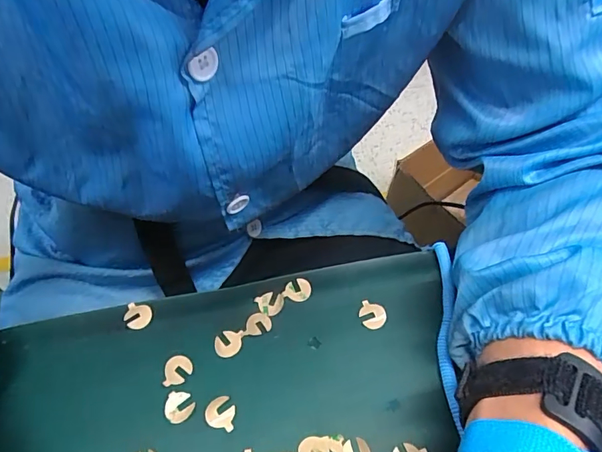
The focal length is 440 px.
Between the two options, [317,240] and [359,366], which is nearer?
[359,366]

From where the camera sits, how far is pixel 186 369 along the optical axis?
0.278 meters

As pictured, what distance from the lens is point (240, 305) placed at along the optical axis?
1.002ft

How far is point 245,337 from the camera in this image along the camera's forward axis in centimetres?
29.1

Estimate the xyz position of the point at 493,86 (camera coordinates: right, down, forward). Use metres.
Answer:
(0.124, -0.090, 0.285)

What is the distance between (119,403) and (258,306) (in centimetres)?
10.3

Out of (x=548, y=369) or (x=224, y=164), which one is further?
(x=224, y=164)

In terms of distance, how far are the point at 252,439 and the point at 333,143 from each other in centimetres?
22.1

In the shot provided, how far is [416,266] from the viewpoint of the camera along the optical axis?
327mm

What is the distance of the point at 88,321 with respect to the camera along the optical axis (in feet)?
0.978

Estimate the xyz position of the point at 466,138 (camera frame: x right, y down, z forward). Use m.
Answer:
(0.119, -0.062, 0.316)

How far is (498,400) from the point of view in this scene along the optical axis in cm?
19.9

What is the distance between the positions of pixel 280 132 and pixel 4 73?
0.503 feet

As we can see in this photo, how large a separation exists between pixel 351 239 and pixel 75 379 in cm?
29.8

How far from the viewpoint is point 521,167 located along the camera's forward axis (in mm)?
278

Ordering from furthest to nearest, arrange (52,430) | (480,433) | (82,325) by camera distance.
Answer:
(82,325) > (52,430) > (480,433)

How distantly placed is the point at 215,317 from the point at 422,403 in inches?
5.62

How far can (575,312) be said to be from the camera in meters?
0.210

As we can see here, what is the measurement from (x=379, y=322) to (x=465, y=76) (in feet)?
0.580

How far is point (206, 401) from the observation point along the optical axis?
10.55 inches

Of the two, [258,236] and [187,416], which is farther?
[258,236]

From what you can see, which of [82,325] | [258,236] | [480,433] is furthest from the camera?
[258,236]

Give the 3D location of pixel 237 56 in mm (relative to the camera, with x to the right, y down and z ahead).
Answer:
(-36, -96, 251)
